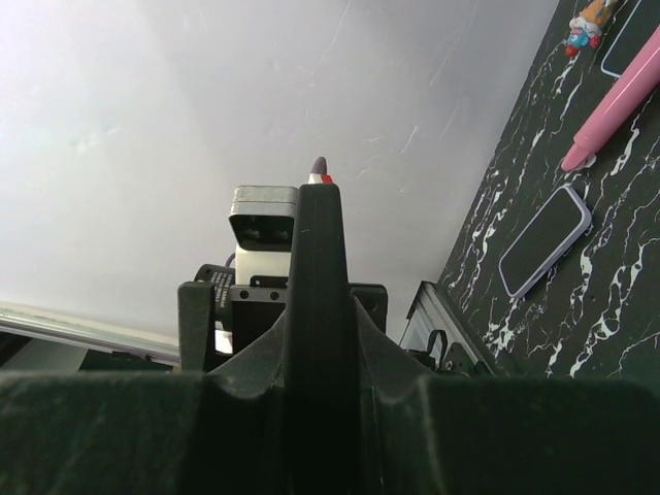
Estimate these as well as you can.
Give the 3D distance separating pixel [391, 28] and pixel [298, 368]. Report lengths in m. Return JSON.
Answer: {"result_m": 0.740}
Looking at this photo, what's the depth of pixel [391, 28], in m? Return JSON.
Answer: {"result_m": 0.684}
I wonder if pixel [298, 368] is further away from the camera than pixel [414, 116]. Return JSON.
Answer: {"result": false}
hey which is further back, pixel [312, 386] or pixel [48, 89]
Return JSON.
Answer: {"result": "pixel [48, 89]"}
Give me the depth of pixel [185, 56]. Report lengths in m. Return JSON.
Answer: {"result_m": 0.682}
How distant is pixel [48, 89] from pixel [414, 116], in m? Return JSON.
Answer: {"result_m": 0.642}
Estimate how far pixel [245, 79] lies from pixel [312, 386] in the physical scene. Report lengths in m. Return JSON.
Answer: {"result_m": 0.725}
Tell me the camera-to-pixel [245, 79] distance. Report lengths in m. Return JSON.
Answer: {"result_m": 0.702}
